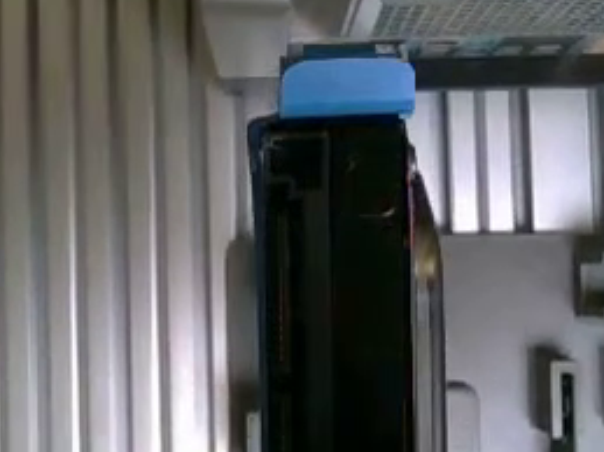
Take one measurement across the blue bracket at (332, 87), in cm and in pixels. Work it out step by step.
True size ≈ 1.7 cm
Edge pixels: (280, 89), (413, 86)
Apparent size = √((413 − 280)² + (89 − 86)²) = 133 px
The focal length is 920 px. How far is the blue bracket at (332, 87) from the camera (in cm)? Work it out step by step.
Distance = focal length × true size / apparent size = 920 × 1.7 / 133 = 11.8 cm
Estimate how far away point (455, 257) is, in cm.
44.0
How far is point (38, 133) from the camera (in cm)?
45.3
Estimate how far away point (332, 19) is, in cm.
34.9
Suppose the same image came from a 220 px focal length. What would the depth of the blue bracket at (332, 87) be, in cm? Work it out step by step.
Distance = focal length × true size / apparent size = 220 × 1.7 / 133 = 2.8 cm
